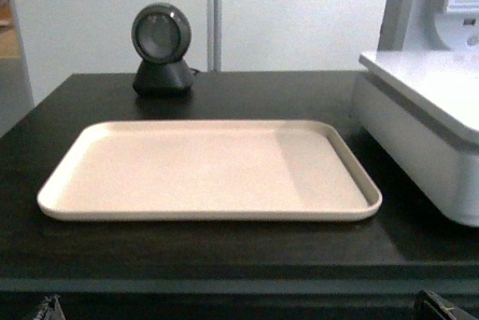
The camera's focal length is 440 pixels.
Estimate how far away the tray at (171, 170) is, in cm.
43.6
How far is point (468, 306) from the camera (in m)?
0.329
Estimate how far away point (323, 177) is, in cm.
43.4
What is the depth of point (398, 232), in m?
0.351
